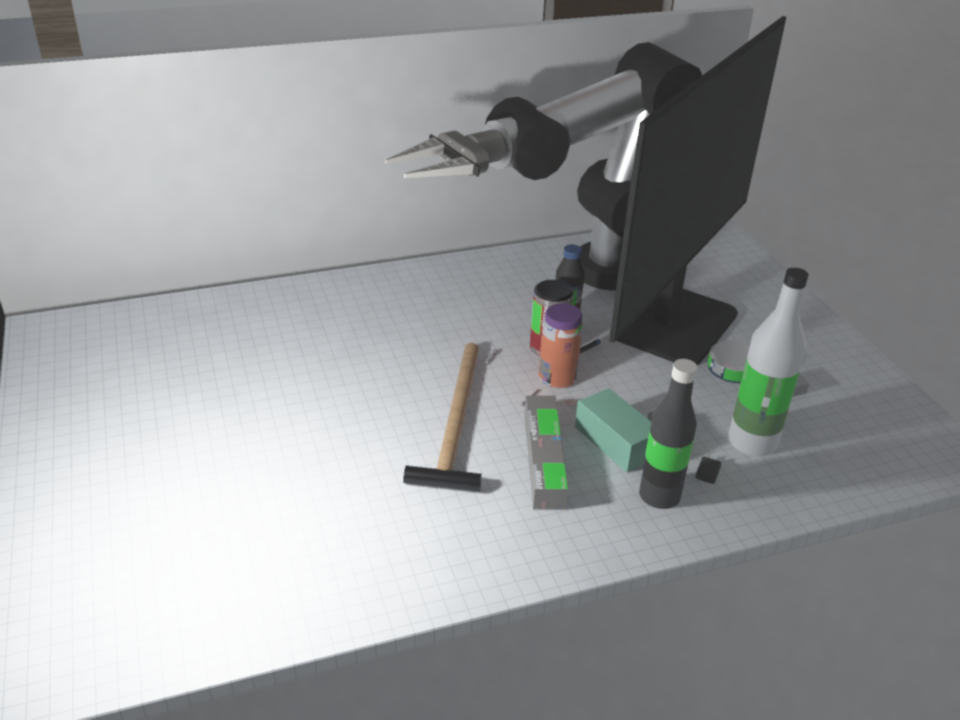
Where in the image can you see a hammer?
[451,437]

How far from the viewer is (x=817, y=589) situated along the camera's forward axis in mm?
2140

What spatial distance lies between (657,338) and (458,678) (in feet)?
2.610

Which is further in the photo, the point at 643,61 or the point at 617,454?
the point at 643,61

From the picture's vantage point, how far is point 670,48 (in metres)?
1.885

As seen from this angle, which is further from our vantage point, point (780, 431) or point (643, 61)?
point (643, 61)

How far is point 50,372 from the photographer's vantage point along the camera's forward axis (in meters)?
1.574

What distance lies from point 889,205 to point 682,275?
233.5cm

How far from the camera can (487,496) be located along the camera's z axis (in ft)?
4.518

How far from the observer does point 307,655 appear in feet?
3.782

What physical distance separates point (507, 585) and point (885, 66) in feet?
14.887

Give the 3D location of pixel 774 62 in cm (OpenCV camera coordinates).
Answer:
(51.3, -51.8, 168.4)

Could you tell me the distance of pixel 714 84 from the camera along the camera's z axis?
4.747ft

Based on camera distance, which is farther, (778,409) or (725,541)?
(778,409)

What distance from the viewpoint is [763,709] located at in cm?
189.3

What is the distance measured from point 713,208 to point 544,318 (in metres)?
0.385

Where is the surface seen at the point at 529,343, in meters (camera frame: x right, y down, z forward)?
(0.086, -0.029, 1.682)

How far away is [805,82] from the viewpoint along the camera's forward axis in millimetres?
4681

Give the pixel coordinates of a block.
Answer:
[614,428]
